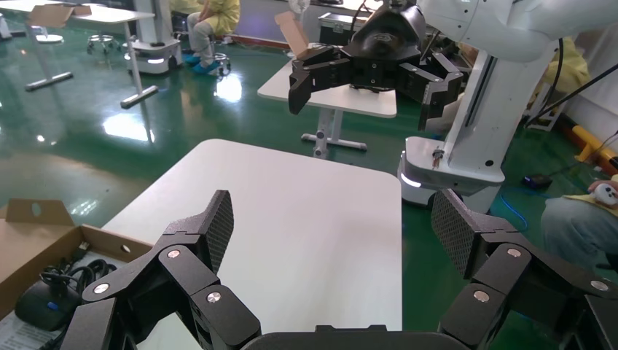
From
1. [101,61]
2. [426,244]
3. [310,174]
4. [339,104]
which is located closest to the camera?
[310,174]

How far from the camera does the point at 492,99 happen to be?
1.650 meters

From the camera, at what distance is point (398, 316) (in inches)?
20.48

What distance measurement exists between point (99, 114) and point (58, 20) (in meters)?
0.768

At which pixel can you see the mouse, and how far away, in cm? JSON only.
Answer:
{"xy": [44, 302], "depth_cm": 43.9}

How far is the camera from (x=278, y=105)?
3.354 m

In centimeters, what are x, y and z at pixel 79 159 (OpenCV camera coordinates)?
(-163.4, -13.8, 222.5)

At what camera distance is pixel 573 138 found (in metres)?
3.381

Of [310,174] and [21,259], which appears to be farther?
[310,174]

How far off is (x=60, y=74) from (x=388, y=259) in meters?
4.252

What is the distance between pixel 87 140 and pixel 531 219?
10.902 feet

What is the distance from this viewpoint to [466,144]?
5.974ft

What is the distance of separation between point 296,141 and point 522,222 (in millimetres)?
1766

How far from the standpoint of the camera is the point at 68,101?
9.945 ft

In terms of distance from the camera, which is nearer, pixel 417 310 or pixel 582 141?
pixel 417 310

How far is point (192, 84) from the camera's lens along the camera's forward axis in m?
3.718

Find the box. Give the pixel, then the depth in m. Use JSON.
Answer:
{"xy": [29, 236], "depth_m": 0.531}

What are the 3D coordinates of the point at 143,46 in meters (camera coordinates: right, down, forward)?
(-1.858, -1.485, 3.523)

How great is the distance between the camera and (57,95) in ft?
10.238
